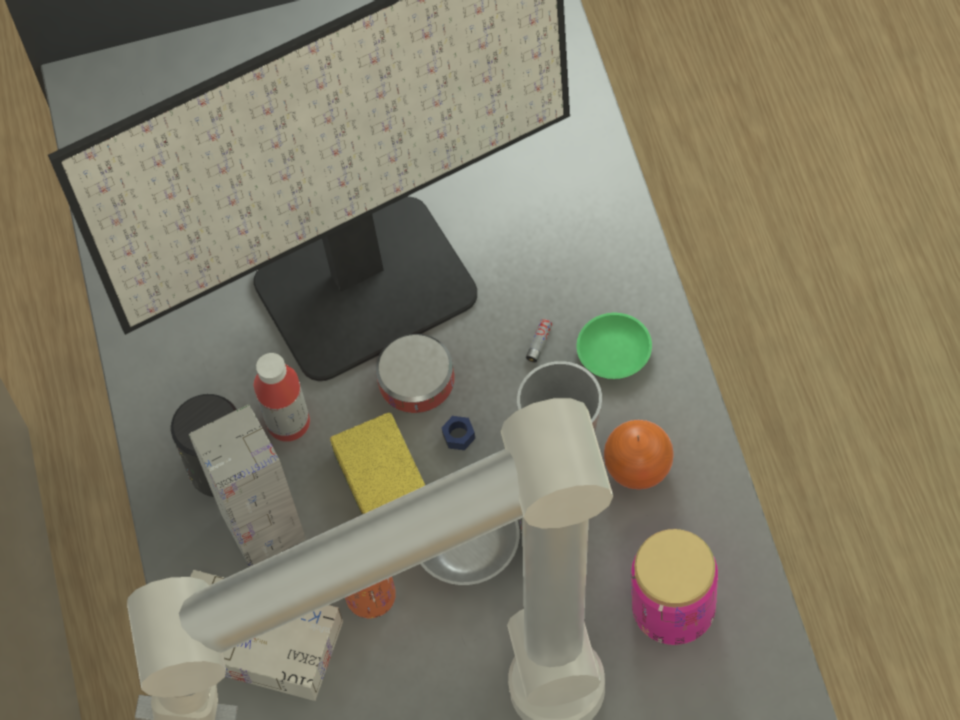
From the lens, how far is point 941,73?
3701 mm

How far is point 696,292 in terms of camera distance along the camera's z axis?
3535 mm

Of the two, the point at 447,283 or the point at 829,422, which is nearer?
the point at 447,283

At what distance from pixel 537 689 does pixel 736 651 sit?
0.25 meters

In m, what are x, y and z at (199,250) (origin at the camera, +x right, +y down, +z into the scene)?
(-0.289, -0.113, 2.306)

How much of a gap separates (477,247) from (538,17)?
1.189 feet

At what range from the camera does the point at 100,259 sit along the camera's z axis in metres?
2.23

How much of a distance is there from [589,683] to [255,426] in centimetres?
41.9

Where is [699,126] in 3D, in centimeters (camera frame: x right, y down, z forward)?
(36.2, -38.5, 368.4)

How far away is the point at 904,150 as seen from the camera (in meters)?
3.63

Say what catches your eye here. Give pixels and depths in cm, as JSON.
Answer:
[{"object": "nut", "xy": [456, 424], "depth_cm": 244.0}, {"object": "battery", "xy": [539, 340], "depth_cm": 247.8}]

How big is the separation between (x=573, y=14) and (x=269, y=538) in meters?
0.78

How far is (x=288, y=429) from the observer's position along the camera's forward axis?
2.43 metres

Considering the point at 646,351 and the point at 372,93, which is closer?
the point at 372,93

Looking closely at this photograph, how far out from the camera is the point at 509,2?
7.317ft

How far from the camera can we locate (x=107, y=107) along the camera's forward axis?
8.811 feet

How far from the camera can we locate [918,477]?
335.8 centimetres

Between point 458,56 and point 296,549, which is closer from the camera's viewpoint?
point 296,549
